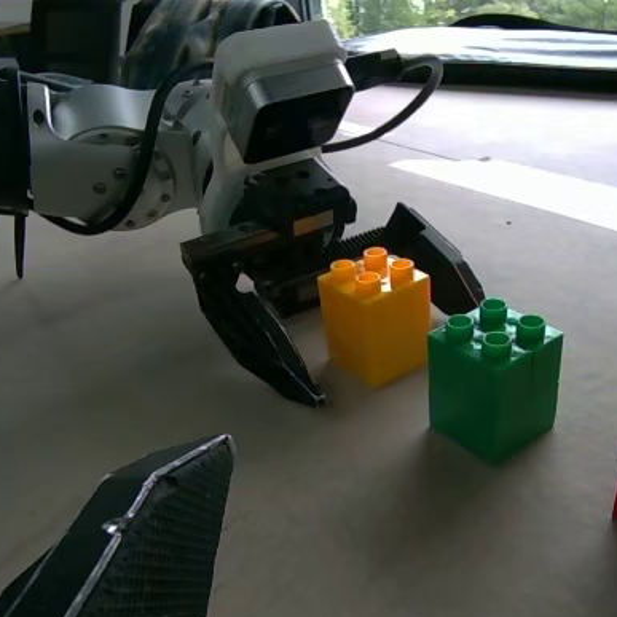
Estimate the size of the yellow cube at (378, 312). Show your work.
True size ~ 5.2 cm
Edges: (369, 249), (388, 382)
Size in pixels = sqrt((388 - 369)**2 + (382 - 249)**2) = 134 px
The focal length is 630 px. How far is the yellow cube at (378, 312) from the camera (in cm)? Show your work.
Depth = focal length * true size / size in pixels = 630 * 5.2 / 134 = 24.4 cm
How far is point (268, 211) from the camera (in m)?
0.259
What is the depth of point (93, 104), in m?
0.287
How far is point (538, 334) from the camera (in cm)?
19.7
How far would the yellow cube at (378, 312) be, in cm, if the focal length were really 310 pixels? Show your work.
Depth = focal length * true size / size in pixels = 310 * 5.2 / 134 = 12.0 cm
